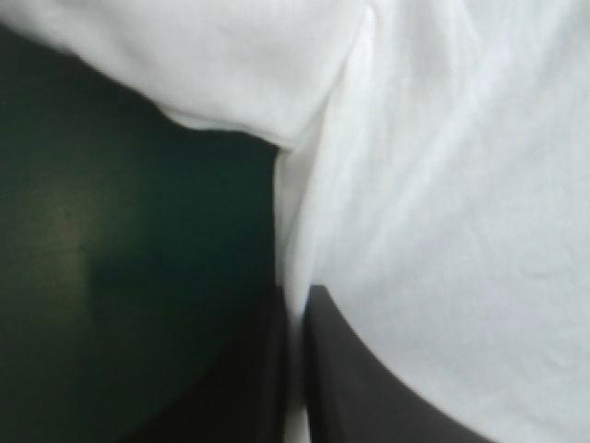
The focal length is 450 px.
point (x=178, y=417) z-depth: 2.5 in
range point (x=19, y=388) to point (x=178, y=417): 3.1 in
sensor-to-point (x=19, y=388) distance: 4.7 in
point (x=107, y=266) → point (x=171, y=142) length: 1.4 in
